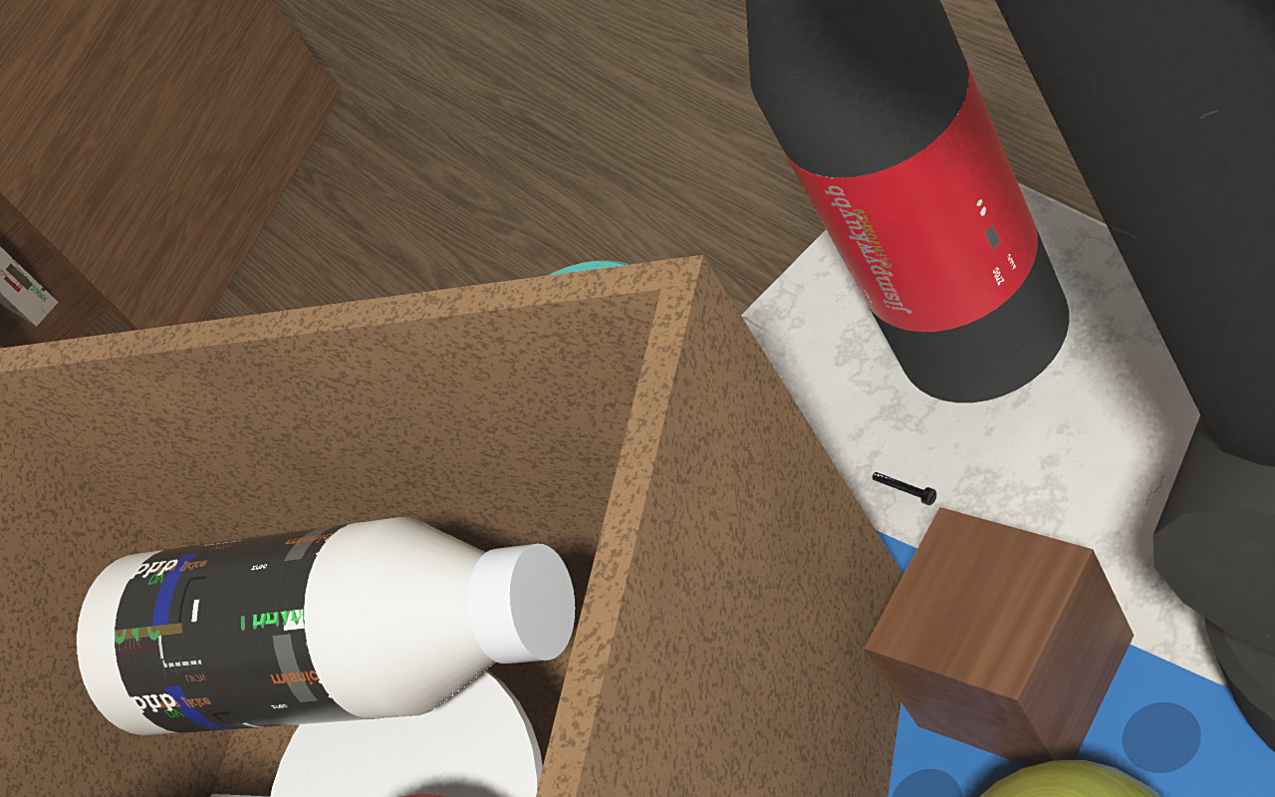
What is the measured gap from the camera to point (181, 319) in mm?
2048

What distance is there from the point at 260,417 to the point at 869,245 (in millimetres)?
191

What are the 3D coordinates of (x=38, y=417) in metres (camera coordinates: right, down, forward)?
(-0.188, 0.006, 0.591)

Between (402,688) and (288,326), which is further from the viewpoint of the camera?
(288,326)

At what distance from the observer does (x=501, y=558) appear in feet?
1.581

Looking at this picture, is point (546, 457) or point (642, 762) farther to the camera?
point (546, 457)

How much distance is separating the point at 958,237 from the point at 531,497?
0.151 metres

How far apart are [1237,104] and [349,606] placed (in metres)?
0.258

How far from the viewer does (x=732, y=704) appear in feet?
1.521

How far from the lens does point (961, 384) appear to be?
2.039ft

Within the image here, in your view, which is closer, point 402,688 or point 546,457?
point 402,688

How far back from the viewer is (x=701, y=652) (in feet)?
1.478

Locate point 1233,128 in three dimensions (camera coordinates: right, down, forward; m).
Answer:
(0.107, -0.048, 0.338)

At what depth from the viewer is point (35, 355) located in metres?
0.570

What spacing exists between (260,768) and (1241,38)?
1.487 feet

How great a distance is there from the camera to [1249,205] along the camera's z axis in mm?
352

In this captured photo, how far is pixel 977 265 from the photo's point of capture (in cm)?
58.0

